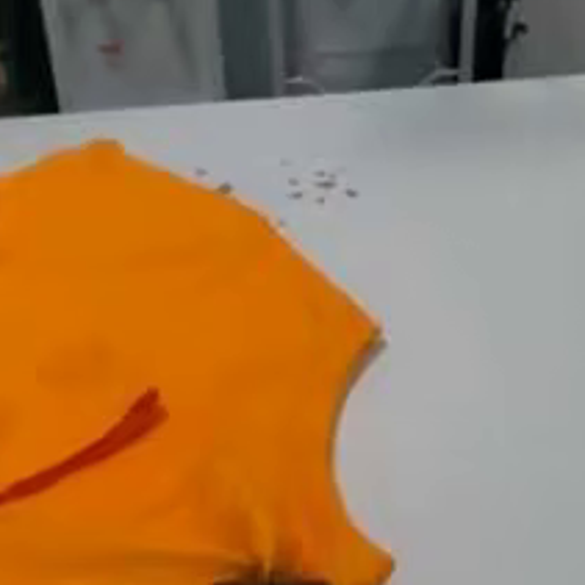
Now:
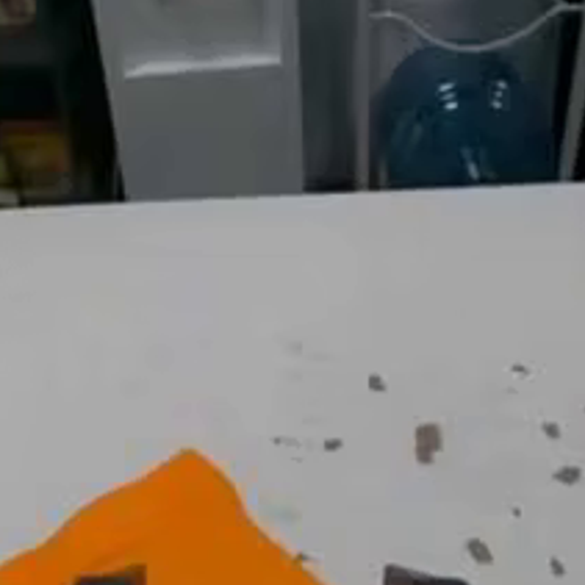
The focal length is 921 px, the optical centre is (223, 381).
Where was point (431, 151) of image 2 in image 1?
hidden
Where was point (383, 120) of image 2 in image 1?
hidden
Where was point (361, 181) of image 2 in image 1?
hidden
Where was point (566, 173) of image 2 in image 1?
hidden
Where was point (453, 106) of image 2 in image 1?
hidden
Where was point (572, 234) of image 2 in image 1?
[333, 112]
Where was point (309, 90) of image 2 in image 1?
hidden
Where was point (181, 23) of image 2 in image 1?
[127, 86]
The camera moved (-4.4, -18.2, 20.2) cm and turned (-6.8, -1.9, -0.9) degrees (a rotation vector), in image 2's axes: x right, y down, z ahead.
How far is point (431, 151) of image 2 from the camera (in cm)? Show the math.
In image 1: hidden, so can't triangulate
Depth ~ 145.5 cm
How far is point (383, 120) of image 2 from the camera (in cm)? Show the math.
In image 1: hidden, so can't triangulate
Depth ~ 153.4 cm
